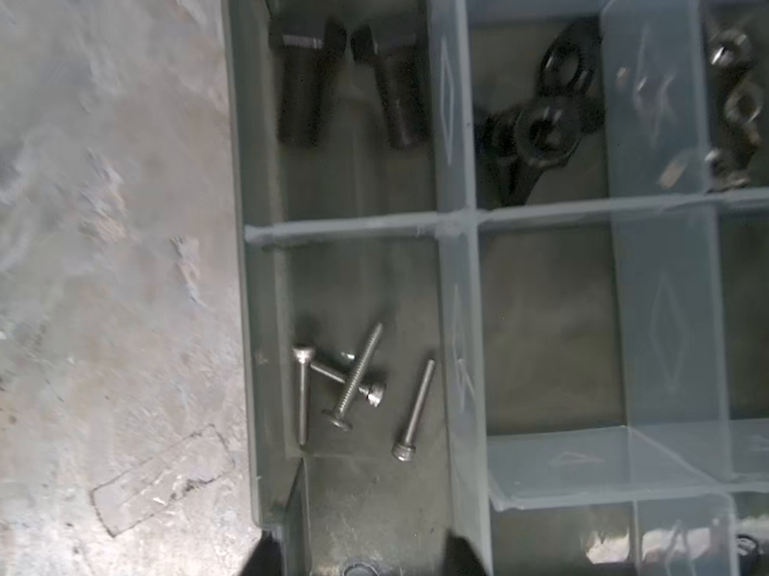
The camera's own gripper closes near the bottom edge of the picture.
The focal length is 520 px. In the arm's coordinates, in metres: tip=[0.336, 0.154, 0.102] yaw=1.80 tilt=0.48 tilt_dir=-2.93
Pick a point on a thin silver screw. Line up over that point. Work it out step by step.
Thin silver screw: at (303, 352)
Going straight down, the gripper lands at: (346, 424)
Gap right in the picture ~ -0.016 m
Gap up in the picture ~ 0.024 m
Picture right, in the arm's axes = (cos(yaw), sin(yaw)) = (cos(1.80), sin(1.80)) = (-0.227, 0.974)
Picture up, in the arm's axes = (-sin(yaw), cos(yaw)) = (-0.974, -0.227)
Move = gap right * picture right + gap up * picture up = -0.016 * (-0.227, 0.974) + 0.024 * (-0.974, -0.227) = (-0.020, -0.021) m
Goal = tip + move = (0.336, 0.154) + (-0.020, -0.021) = (0.316, 0.133) m
Distance to move = sqrt((-0.020)**2 + (-0.021)**2) = 0.029 m
Lined up before the move (within 0.02 m)? 0.029 >= 0.02, so no
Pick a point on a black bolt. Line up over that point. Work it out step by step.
Black bolt: at (386, 42)
Going straight down, the gripper lands at: (346, 424)
Gap right in the picture ~ 0.012 m
Gap up in the picture ~ 0.123 m
Picture right, in the arm's axes = (cos(yaw), sin(yaw)) = (cos(1.80), sin(1.80)) = (-0.227, 0.974)
Picture up, in the arm's axes = (-sin(yaw), cos(yaw)) = (-0.974, -0.227)
Move = gap right * picture right + gap up * picture up = 0.012 * (-0.227, 0.974) + 0.123 * (-0.974, -0.227) = (-0.123, -0.016) m
Goal = tip + move = (0.336, 0.154) + (-0.123, -0.016) = (0.213, 0.138) m
Distance to move = sqrt((-0.123)**2 + (-0.016)**2) = 0.124 m
Lined up before the move (within 0.02 m)? 0.124 >= 0.02, so no
